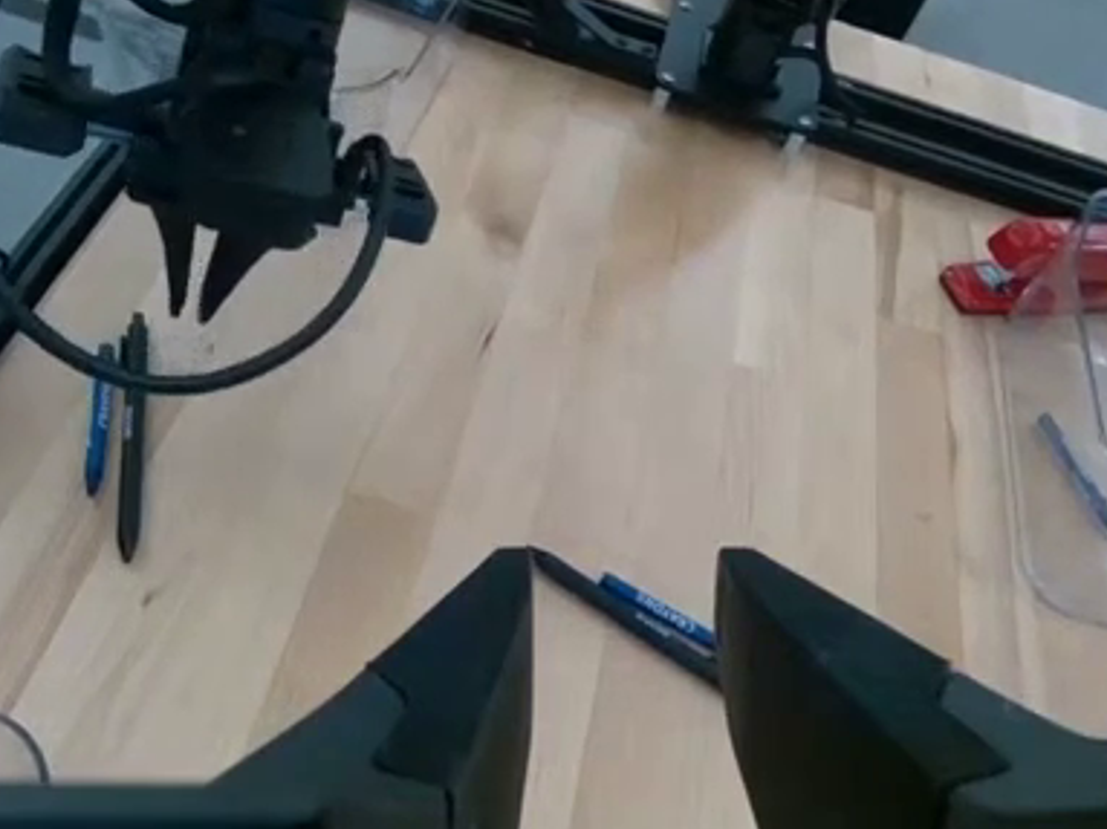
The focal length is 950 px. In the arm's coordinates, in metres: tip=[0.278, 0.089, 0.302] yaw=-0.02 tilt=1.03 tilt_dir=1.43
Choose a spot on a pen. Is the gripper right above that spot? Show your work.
Pen: pixel (643, 622)
Spot straight below the gripper: below the picture
Offset right in the picture ≈ 0.107 m
Offset up in the picture ≈ 0.157 m
Picture right, in the arm's axes = (cos(yaw), sin(yaw)) = (cos(-0.02), sin(-0.02)) = (1.000, -0.020)
Picture up, in the arm's axes = (-sin(yaw), cos(yaw)) = (0.020, 1.000)
Move = offset right × picture right + offset up × picture up = 0.107 × (1.000, -0.020) + 0.157 × (0.020, 1.000) = (0.110, 0.155) m
Goal = tip + move = (0.278, 0.089) + (0.110, 0.155) = (0.388, 0.244) m
Length of the move = √(0.110² + 0.155²) = 0.190 m
Lined up (within 0.02 m)? 0.190 ≥ 0.02, so no
